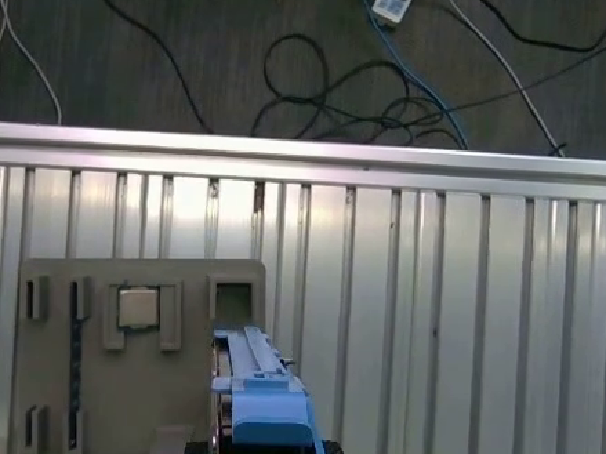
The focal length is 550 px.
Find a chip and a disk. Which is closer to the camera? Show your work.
Chip: at (138, 308), depth ≈ 45.6 cm
Disk: at (261, 428), depth ≈ 12.4 cm
Depths: 12.4 < 45.6
Closer: disk
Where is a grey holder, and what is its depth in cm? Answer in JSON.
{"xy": [95, 403], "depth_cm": 46.3}
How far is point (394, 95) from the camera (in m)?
1.338
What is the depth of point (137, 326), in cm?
45.7
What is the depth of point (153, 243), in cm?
47.6
